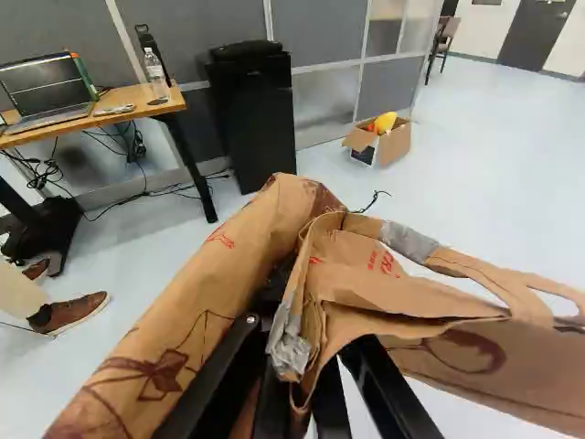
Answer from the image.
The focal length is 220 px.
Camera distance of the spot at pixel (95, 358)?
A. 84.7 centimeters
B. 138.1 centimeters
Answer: A
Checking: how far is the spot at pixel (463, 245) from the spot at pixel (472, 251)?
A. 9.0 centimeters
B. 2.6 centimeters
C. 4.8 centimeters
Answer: C
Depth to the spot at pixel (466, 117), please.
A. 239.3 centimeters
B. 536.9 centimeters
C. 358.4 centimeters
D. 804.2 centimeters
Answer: A
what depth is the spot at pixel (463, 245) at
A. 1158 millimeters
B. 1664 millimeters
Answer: A
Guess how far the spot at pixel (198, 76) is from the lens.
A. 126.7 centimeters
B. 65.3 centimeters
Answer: A
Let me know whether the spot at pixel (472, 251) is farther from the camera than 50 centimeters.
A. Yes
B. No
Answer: A
